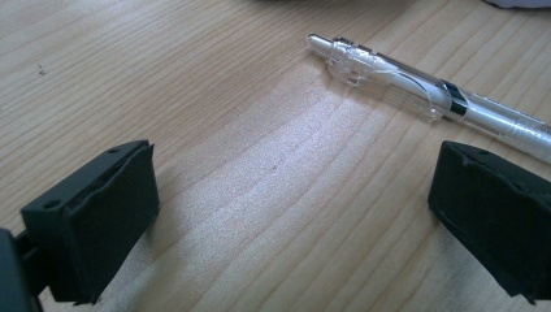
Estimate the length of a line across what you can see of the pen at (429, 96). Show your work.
Physical size ≈ 1.5 cm
Edge pixels: (422, 115), (438, 78)
Apparent size = √((438 - 422)² + (115 - 78)²) = 40 px
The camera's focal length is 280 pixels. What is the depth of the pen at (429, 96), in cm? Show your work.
Depth = focal length · physical size / apparent size = 280 · 1.5 / 40 = 10.5 cm
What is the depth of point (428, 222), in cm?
9.3
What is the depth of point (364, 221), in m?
0.093
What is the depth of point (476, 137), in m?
0.106
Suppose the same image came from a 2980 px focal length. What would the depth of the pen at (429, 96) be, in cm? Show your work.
Depth = focal length · physical size / apparent size = 2980 · 1.5 / 40 = 111.8 cm
